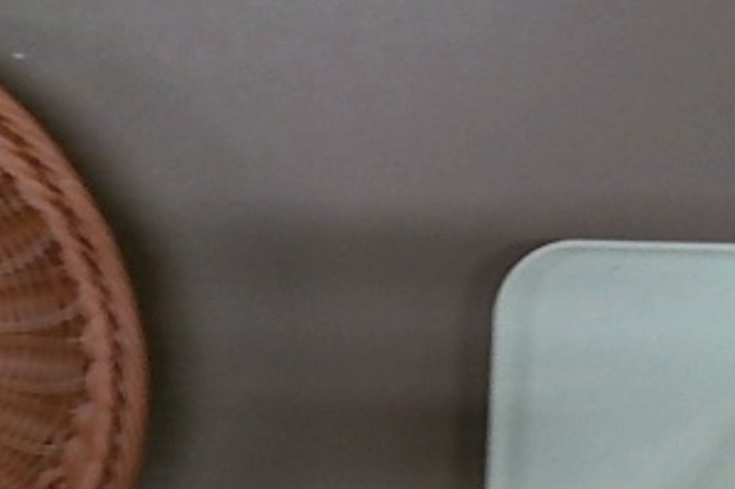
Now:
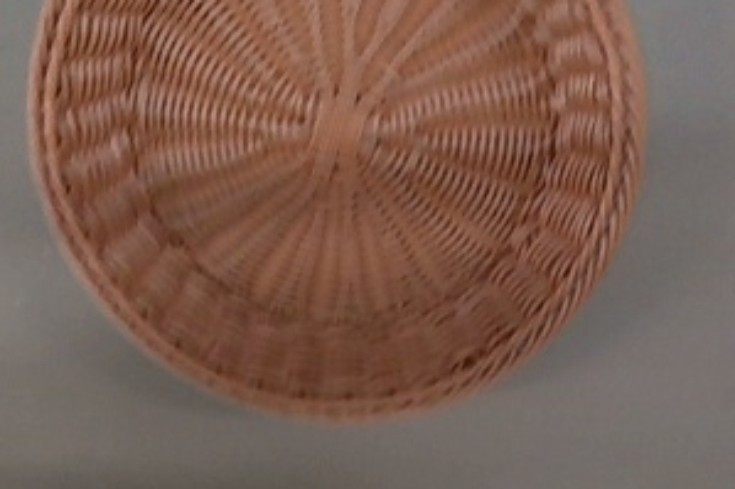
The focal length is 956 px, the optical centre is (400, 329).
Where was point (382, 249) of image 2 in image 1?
out of view
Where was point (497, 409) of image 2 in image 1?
out of view
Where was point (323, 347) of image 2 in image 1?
out of view
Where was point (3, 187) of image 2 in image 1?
out of view
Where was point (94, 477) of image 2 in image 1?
out of view
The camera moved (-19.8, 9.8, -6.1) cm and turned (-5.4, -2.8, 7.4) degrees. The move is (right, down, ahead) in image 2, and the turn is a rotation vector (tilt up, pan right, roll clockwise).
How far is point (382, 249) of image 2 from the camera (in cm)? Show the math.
Same point in image 1: out of view, so can't triangulate
Depth ≈ 51.5 cm
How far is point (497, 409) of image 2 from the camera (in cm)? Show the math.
Same point in image 1: out of view, so can't triangulate
Depth ≈ 56.3 cm
